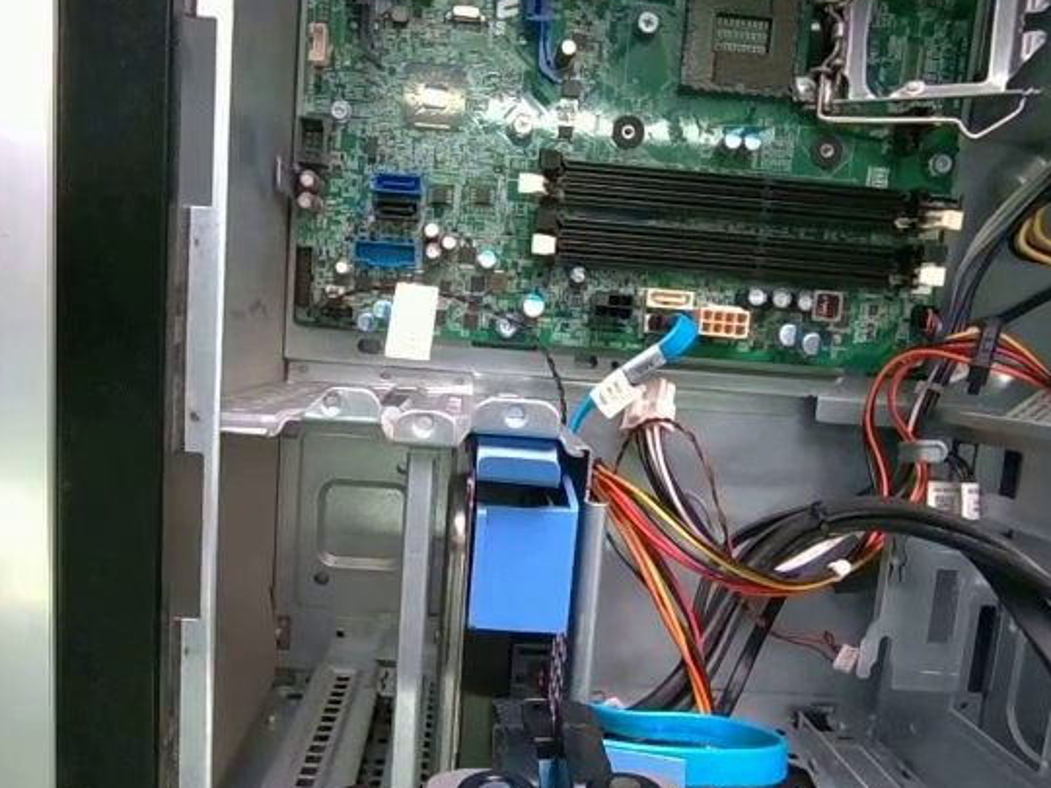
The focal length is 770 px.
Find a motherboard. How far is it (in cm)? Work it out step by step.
Pixel: (580, 144)
Edges: (294, 145), (954, 168)
Size in the image = √((954 - 294)² + (168 - 145)²) = 660 px
Physical size ≈ 24.2 cm
Depth = focal length · physical size / size in the image = 770 · 24.2 / 660 = 28.2 cm
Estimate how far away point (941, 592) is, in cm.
26.2
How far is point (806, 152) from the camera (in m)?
0.28
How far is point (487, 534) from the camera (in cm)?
15.5
